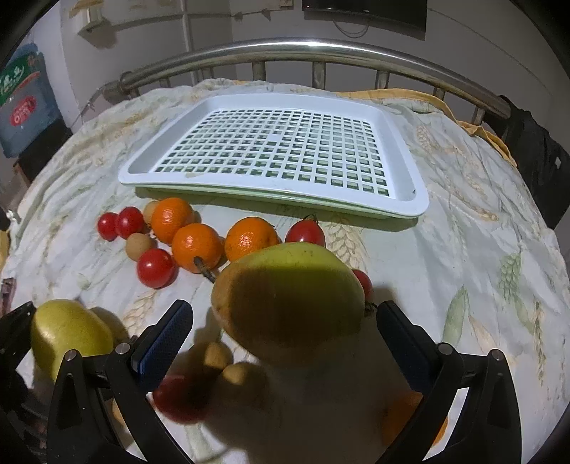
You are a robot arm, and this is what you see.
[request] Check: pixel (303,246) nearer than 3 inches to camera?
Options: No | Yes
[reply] No
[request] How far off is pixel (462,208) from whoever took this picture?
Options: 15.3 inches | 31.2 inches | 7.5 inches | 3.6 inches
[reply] 7.5 inches
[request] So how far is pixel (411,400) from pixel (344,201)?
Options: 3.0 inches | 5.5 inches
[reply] 5.5 inches
